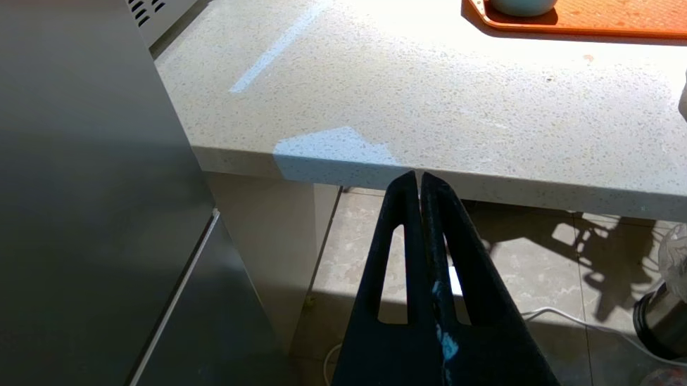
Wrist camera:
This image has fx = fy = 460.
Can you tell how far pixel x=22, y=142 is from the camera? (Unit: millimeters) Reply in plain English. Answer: Pixel x=22, y=142 lies at roughly 264 millimeters from the camera.
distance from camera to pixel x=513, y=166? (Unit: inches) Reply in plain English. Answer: The camera is separated from pixel x=513, y=166 by 15.8 inches.
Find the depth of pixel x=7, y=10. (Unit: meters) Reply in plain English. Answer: From the viewpoint of this photo, pixel x=7, y=10 is 0.252 meters away.
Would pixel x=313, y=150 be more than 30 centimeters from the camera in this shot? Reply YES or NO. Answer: YES
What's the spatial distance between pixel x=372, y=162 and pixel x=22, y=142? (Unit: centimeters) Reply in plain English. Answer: Going straight from pixel x=372, y=162 to pixel x=22, y=142 covers 25.4 centimeters.
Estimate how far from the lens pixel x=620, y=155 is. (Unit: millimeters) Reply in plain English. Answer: Measured from the camera, pixel x=620, y=155 is 394 millimeters away.
